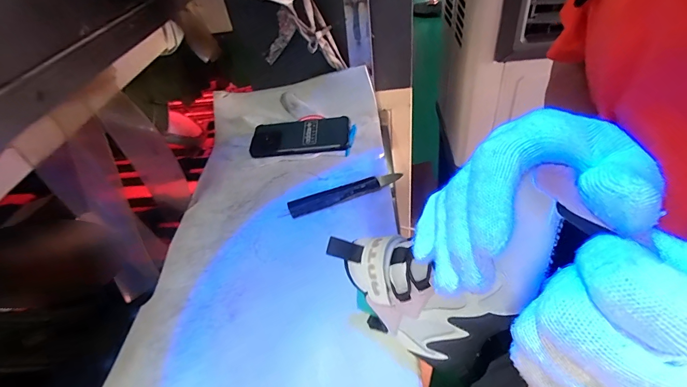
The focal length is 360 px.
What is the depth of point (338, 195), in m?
0.497
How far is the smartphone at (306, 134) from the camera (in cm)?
61.2
